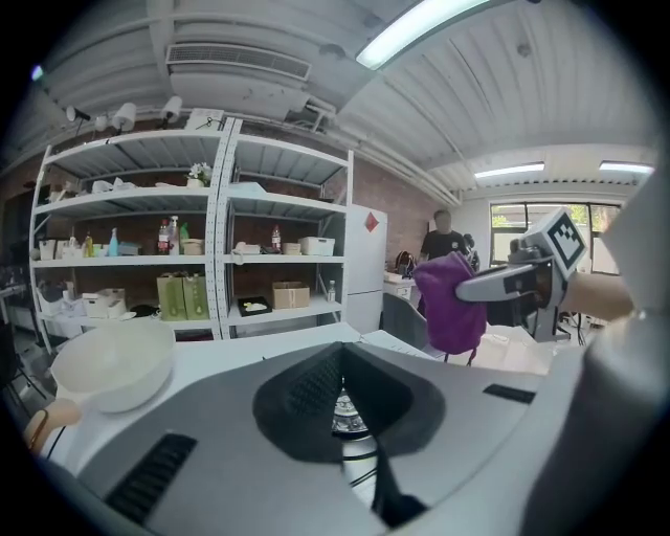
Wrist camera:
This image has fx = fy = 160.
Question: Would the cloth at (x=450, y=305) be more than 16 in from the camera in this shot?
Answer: no

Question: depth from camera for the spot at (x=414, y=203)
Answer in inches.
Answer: about 115.6 in

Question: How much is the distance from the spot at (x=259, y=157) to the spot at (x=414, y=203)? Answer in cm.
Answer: about 289.9 cm

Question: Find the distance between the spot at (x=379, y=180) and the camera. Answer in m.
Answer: about 2.385 m

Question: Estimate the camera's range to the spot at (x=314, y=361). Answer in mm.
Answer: about 82 mm

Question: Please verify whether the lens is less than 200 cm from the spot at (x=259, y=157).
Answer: yes

